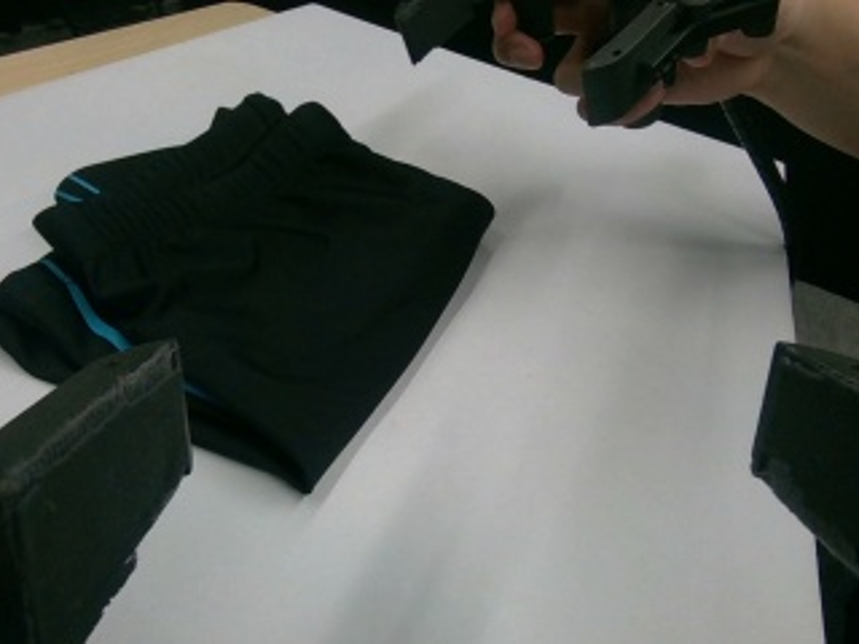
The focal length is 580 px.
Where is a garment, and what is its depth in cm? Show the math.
Pixel: (253, 269)
Edge pixels: (65, 177), (404, 368)
Span in pixels = sqrt((404 - 65)^2 + (368 - 177)^2) = 389 px
Actual span: about 18.6 cm
Depth = focal length * actual span / span in pixels = 580 * 18.6 / 389 = 27.7 cm
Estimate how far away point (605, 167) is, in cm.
45.4
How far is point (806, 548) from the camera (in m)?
0.233
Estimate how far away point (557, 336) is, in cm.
30.0
